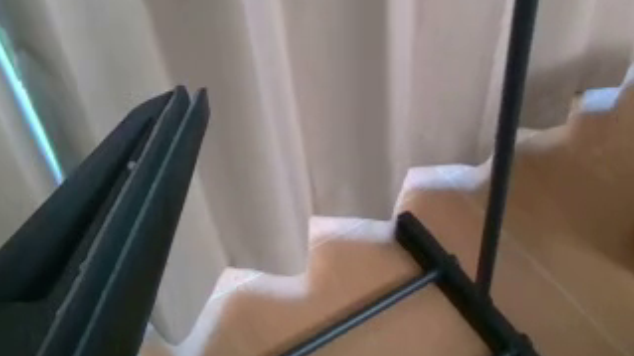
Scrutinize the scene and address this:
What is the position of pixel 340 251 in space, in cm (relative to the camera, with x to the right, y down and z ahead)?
(4.2, 12.0, 108.8)

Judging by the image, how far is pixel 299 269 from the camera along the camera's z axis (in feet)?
3.318

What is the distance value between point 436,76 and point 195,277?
1.530 ft

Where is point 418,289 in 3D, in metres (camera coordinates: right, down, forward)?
(0.159, 0.171, 1.009)

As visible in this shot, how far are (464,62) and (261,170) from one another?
36.4 cm

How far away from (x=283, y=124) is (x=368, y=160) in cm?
18.5

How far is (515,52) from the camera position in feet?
2.019

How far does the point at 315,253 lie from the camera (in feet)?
3.576

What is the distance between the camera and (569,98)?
115.4cm

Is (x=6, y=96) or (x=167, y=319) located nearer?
(x=6, y=96)

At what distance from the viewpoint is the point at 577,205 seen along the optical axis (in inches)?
43.37

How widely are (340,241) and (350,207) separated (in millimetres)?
68

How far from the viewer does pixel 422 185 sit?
3.808 feet

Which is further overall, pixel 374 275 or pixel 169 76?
pixel 374 275

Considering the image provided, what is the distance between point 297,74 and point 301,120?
3.25 inches

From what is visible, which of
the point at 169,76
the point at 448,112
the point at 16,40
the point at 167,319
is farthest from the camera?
the point at 448,112

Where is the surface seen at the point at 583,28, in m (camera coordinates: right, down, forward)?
(0.446, -0.250, 1.029)

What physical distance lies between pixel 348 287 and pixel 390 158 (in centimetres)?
21.9

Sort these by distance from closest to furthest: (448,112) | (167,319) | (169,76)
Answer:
1. (169,76)
2. (167,319)
3. (448,112)

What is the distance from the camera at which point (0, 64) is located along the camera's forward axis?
1.949 ft

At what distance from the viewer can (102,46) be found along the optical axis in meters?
0.641

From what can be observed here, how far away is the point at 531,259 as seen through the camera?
40.56 inches

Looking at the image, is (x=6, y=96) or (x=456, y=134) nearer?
(x=6, y=96)
